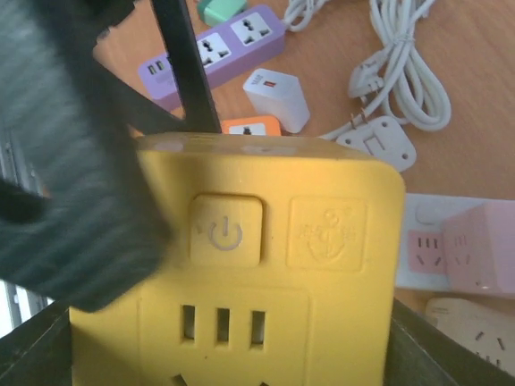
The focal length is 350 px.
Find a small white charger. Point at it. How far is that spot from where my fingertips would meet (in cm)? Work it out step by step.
Where the fingertips would meet: at (228, 293), depth ~ 9.5 cm
Small white charger: at (275, 95), depth ~ 31.0 cm
Forward = object depth - fingertip depth = 31.0 - 9.5 = 21.5 cm
Right of the fingertips ~ 4.3 cm
Down from the fingertips ~ -9.9 cm
Straight-line distance = sqrt(forward**2 + right**2 + down**2) = sqrt(21.5**2 + 4.3**2 + (-9.9)**2) = 24.1 cm
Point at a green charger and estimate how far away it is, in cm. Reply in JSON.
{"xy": [222, 4], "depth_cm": 38.9}
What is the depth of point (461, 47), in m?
0.376
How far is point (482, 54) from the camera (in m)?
0.372
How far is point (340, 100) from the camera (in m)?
0.368
